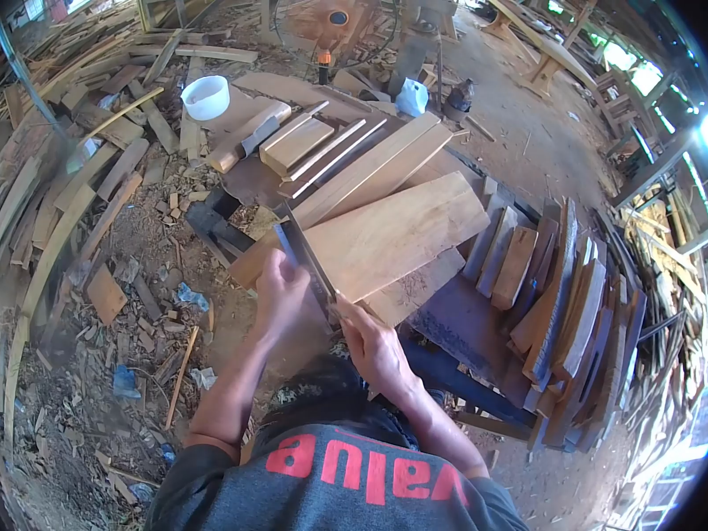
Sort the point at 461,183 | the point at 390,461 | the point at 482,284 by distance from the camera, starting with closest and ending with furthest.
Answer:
the point at 390,461 → the point at 482,284 → the point at 461,183

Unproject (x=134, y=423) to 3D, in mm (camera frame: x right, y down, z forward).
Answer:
(-1031, 769, 815)

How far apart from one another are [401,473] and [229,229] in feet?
1.558

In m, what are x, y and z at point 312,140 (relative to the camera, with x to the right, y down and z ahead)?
(-0.081, -0.253, 0.504)

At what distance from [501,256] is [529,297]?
101 mm

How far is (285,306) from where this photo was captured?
346 mm

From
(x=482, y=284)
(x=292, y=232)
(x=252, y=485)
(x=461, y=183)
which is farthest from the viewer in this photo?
(x=461, y=183)

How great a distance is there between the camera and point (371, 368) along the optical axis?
1.058ft

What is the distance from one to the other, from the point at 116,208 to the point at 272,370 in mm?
1225

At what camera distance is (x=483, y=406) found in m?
0.431

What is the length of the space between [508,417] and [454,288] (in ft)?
1.008

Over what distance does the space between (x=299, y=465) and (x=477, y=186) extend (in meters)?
0.643

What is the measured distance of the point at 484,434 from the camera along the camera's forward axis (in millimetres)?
1016

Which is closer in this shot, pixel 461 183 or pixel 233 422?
pixel 233 422

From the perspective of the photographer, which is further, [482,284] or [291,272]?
[482,284]

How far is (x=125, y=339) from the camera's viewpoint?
2.983 feet

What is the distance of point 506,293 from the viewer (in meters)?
0.436

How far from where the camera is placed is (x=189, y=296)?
3.426ft

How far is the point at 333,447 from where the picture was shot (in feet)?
0.772

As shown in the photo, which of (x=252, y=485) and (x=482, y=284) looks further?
(x=482, y=284)

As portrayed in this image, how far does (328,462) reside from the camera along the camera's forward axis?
0.216m

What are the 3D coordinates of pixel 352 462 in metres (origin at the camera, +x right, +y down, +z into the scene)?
(0.003, 0.201, 0.225)

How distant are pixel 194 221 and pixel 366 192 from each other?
34.0 centimetres
